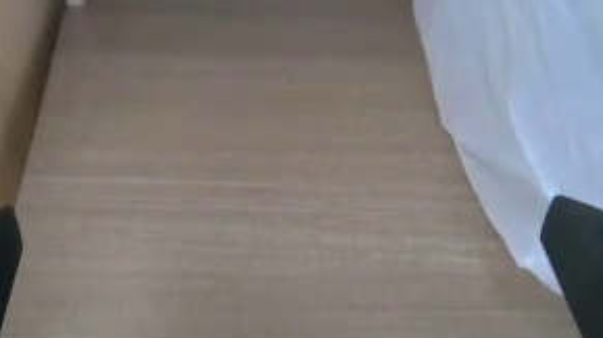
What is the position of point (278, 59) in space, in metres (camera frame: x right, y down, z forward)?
(-0.021, -0.088, 0.585)

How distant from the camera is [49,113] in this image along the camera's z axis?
1.709 feet

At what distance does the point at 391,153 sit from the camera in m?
0.528

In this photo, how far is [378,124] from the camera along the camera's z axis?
54.7 cm

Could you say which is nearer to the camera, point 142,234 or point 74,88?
point 142,234

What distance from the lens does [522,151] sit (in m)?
0.453

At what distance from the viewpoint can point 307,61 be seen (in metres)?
0.587

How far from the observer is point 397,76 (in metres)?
0.585

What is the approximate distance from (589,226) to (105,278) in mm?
355

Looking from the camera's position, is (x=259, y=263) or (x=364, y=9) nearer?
(x=259, y=263)

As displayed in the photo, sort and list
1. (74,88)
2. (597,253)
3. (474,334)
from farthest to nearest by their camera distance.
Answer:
(74,88) → (474,334) → (597,253)

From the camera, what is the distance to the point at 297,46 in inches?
23.52

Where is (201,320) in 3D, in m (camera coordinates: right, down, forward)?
(-0.062, 0.094, 0.417)

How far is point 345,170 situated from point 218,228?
10.6cm

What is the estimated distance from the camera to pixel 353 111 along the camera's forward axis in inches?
21.75

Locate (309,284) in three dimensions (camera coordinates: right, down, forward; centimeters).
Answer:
(0.4, 7.5, 44.3)

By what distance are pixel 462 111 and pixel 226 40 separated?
0.669 feet

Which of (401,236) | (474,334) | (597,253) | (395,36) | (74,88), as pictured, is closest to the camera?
(597,253)

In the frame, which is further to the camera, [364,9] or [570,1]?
[364,9]

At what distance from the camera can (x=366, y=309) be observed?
0.435 metres

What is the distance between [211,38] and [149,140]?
0.414 ft

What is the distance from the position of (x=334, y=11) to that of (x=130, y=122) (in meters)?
0.218

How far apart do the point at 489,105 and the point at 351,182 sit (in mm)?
103
